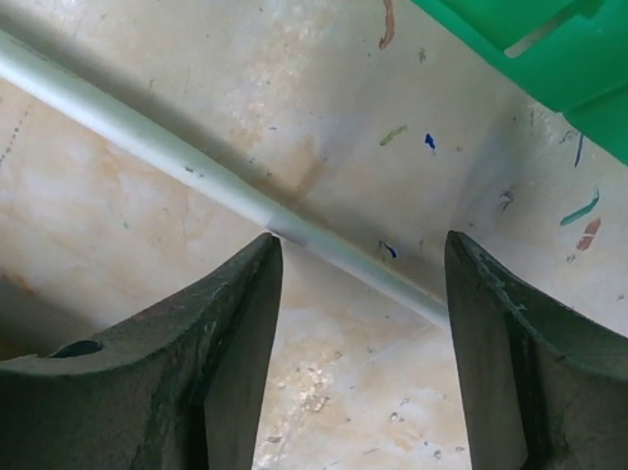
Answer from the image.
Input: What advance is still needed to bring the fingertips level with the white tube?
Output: 2.9 cm
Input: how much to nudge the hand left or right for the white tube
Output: 8.7 cm to the left
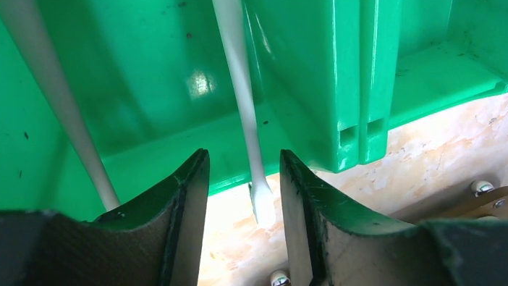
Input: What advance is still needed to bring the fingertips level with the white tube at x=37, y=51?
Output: 0.7 cm
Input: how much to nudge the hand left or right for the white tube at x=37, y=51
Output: 7.3 cm to the left
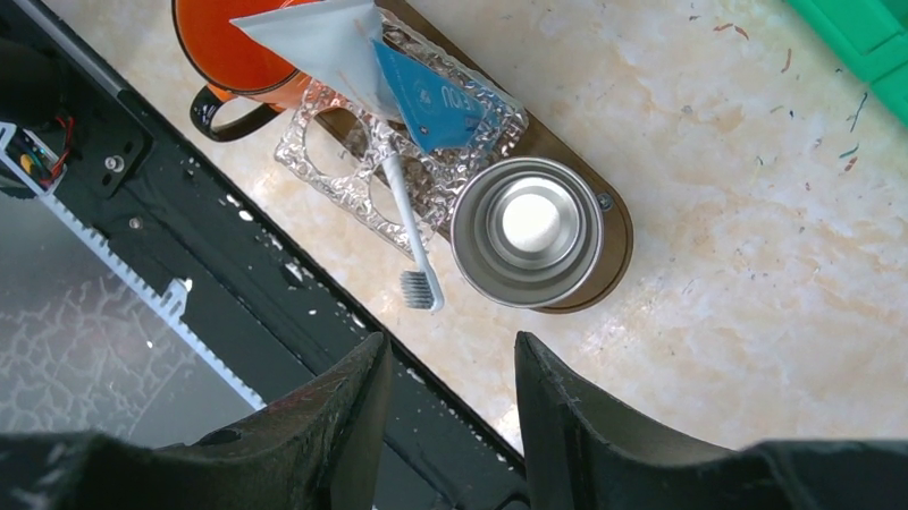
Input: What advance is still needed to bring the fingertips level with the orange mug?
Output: 18.4 cm
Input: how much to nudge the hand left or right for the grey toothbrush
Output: 1.7 cm to the left
